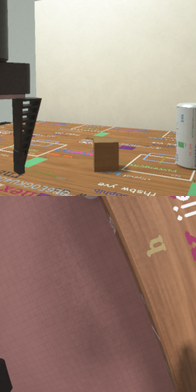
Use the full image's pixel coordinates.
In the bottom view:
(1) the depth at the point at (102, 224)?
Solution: 83.8 centimeters
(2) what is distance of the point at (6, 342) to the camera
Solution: 97.9 centimeters
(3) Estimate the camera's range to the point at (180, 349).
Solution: 11.9 centimeters
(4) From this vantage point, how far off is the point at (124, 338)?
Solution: 93.6 centimeters
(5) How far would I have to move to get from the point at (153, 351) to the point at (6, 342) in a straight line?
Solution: 79.8 centimeters
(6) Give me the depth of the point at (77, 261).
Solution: 87.6 centimeters
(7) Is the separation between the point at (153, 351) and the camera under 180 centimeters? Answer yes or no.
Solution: yes
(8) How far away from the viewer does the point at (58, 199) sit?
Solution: 82.3 centimeters
